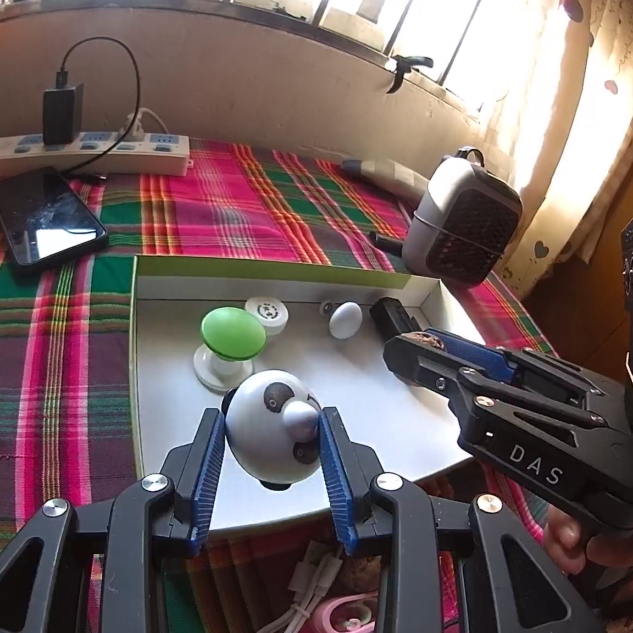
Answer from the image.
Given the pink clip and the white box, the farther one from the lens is the white box.
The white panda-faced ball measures 36 mm across.
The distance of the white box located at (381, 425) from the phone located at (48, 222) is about 279 mm.
